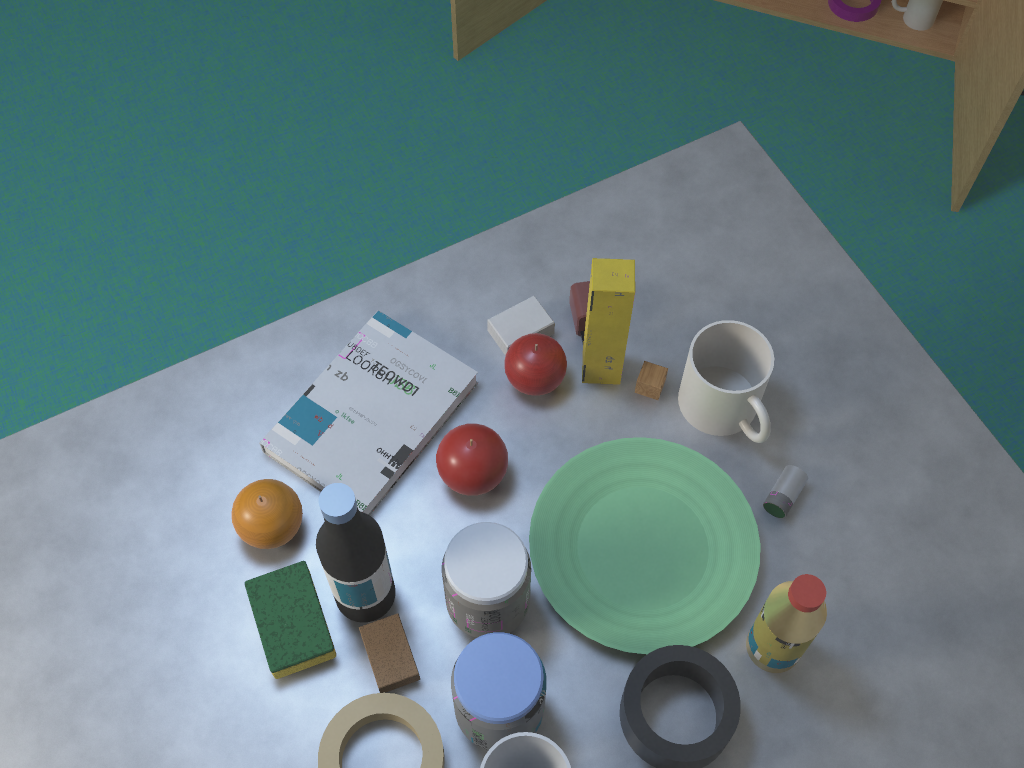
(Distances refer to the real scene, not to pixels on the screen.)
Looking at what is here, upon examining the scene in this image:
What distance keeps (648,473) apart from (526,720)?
1.023 ft

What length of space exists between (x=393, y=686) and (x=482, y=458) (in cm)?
23.4

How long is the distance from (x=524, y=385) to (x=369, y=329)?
0.185 meters

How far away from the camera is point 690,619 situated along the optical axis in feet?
3.910

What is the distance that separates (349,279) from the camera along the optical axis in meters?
2.317

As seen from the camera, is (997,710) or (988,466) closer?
(997,710)

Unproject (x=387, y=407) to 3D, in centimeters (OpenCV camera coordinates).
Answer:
(-13.0, 2.5, 128.9)

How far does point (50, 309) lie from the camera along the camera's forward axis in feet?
7.489

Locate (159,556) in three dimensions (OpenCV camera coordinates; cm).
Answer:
(-35.4, 17.3, 123.4)

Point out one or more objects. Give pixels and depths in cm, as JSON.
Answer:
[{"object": "jar", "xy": [486, 579], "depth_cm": 110.8}, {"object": "box", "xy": [389, 653], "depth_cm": 116.5}]

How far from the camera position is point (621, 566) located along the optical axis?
1.226 metres

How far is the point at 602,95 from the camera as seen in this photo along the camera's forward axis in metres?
2.538

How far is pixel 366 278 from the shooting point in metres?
2.318

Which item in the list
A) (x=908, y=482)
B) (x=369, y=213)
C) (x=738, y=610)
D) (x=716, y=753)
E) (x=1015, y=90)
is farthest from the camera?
(x=369, y=213)

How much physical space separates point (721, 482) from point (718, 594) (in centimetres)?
11.8

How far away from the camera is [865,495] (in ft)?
4.161

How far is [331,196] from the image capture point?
7.909 feet
